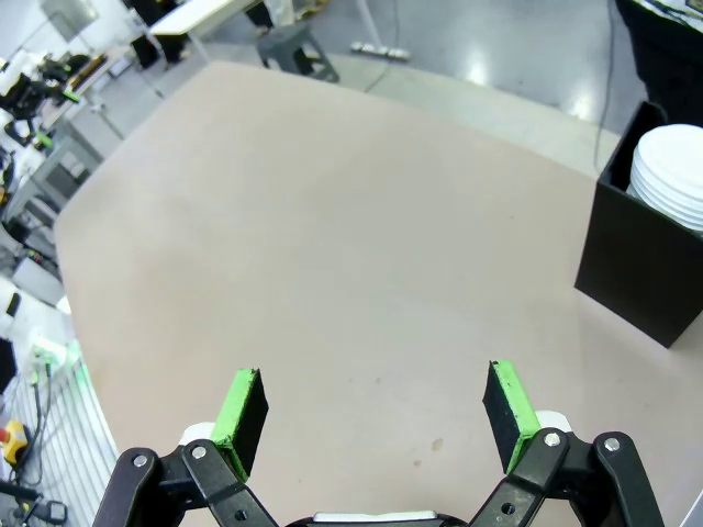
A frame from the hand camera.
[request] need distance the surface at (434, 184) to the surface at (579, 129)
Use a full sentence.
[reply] The estimated distance from the surface at (579, 129) to the surface at (434, 184) is 1451 millimeters.
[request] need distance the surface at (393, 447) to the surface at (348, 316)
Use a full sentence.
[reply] The estimated distance from the surface at (348, 316) to the surface at (393, 447) is 136 millimeters.
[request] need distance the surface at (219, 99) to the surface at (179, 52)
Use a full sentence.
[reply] The estimated distance from the surface at (179, 52) to the surface at (219, 99) is 3956 millimeters.
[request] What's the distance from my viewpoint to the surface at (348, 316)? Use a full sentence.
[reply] Along the camera's viewing axis, the surface at (348, 316) is 395 millimeters out.
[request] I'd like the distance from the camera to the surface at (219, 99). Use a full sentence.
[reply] The camera's distance to the surface at (219, 99) comes out to 763 millimeters.
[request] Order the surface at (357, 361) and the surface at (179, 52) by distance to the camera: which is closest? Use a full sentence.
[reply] From the camera's viewpoint, the closer of the surface at (357, 361) and the surface at (179, 52) is the surface at (357, 361).
